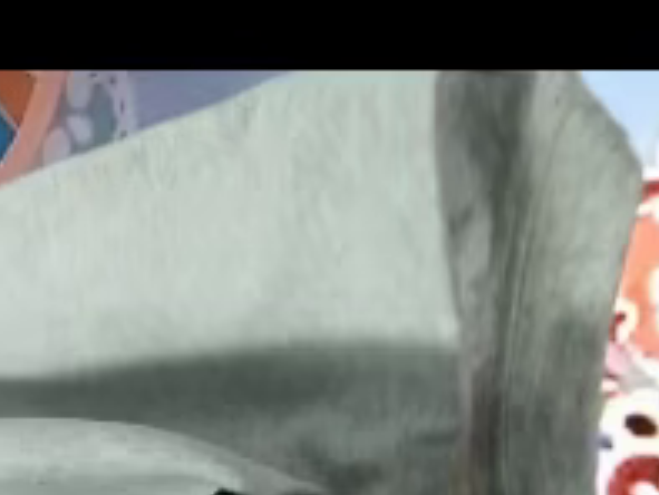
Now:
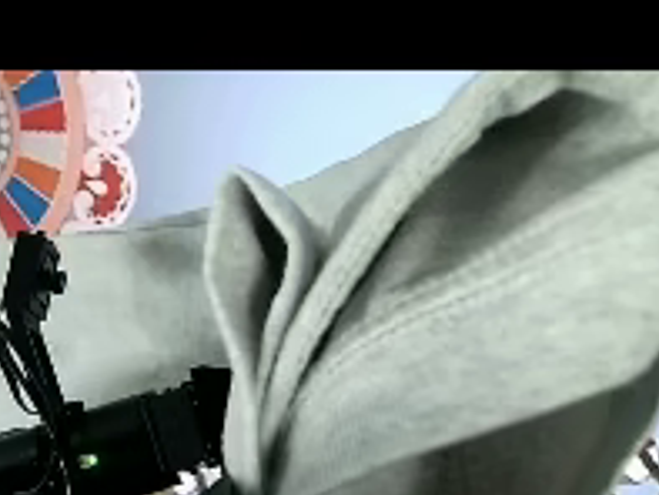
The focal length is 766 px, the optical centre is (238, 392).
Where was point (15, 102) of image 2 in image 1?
out of view
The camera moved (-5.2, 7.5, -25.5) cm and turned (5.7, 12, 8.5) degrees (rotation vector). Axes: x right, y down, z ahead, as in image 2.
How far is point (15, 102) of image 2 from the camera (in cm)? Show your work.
Match in image 1: out of view, so can't triangulate
Estimated depth: about 56.8 cm
